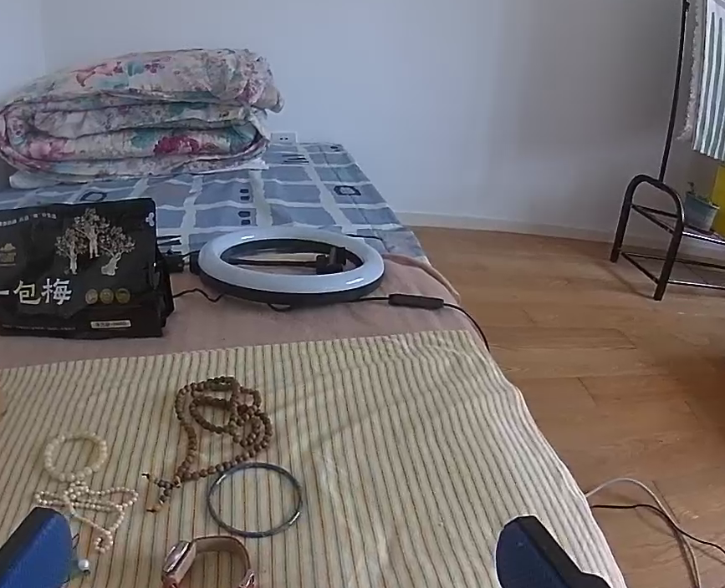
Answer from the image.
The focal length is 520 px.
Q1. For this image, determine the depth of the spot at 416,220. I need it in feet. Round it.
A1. 6 feet

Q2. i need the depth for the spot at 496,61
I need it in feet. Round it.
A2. 6 feet

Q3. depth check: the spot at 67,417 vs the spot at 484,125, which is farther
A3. the spot at 484,125

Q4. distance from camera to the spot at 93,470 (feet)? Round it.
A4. 1 foot

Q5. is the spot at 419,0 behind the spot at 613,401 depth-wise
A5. yep

